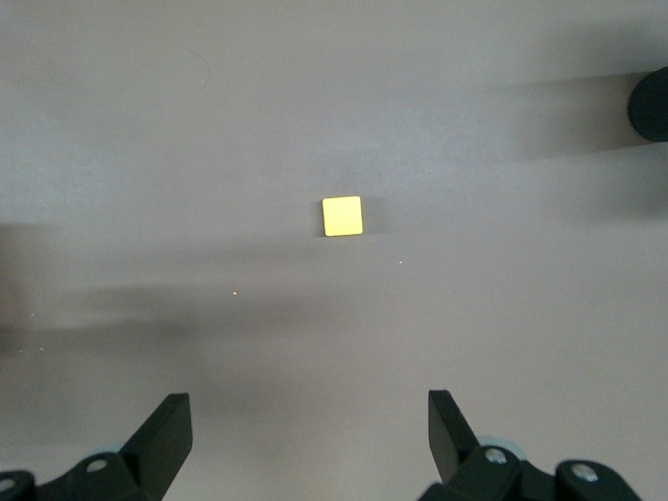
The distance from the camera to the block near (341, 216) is 21 inches.
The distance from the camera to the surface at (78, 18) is 22 inches.
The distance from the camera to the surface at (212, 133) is 22 inches.
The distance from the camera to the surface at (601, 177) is 22 inches.
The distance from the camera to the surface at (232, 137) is 22 inches.
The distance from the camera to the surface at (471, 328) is 23 inches.
